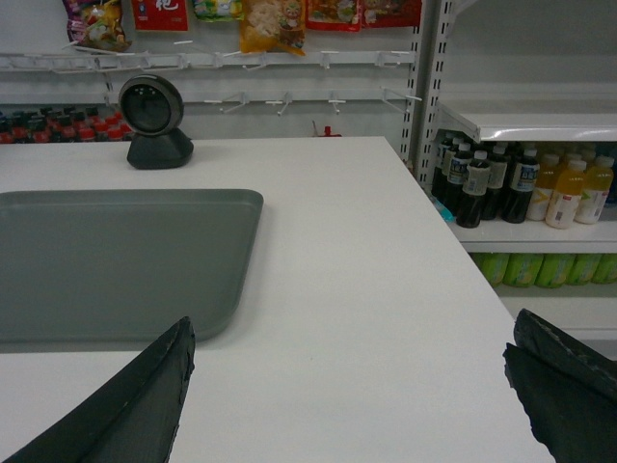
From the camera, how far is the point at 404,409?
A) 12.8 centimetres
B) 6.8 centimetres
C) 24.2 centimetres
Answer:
C
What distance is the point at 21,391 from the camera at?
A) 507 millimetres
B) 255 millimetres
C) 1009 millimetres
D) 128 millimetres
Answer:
B
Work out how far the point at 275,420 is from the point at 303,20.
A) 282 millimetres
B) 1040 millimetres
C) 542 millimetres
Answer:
B
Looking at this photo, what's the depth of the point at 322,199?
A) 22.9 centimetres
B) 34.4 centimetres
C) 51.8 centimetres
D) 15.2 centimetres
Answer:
C
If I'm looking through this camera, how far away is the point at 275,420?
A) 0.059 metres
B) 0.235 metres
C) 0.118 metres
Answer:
B
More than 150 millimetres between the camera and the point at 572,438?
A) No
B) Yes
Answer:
A
